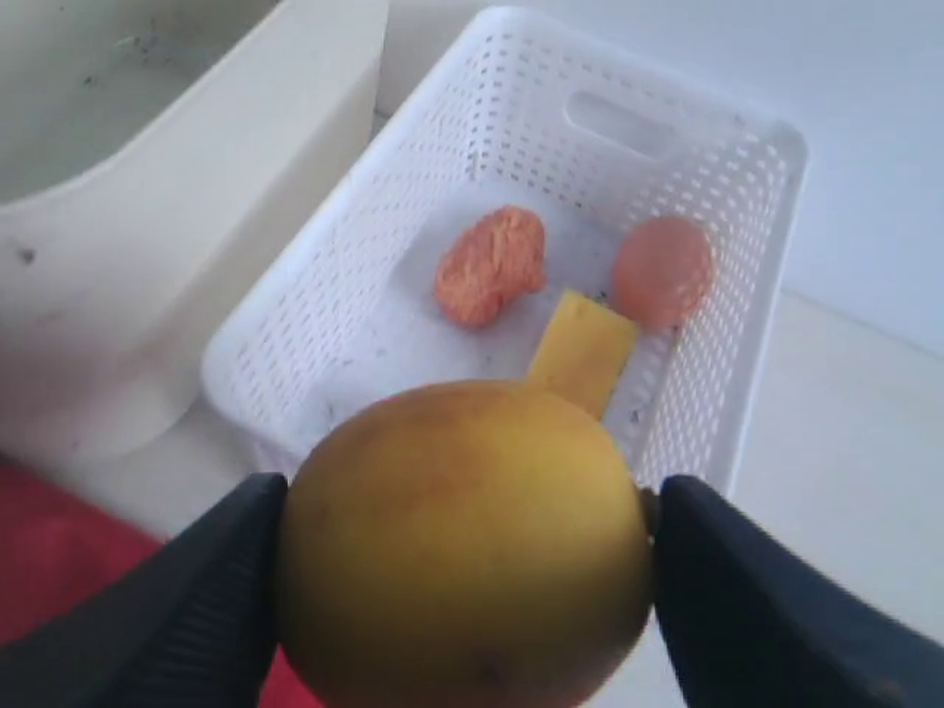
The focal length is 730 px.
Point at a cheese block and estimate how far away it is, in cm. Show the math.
Position in the image: (587, 339)
Endpoints: (545, 334), (620, 372)
Span in the image = √((620 − 545)² + (372 − 334)²) = 84 px
Physical span ≈ 3.2 cm
Depth = focal length × physical span / span in the image = 730 × 3.2 / 84 = 27.8 cm
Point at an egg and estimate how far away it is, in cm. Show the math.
Position in the image: (664, 266)
Endpoints: (624, 243), (702, 301)
Span in the image = √((702 − 624)² + (301 − 243)²) = 97 px
Physical span ≈ 4.3 cm
Depth = focal length × physical span / span in the image = 730 × 4.3 / 97 = 32.4 cm
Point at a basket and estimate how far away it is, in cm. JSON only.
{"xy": [536, 117], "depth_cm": 33.7}
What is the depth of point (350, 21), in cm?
25.8
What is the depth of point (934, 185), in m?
0.297
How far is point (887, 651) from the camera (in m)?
0.070
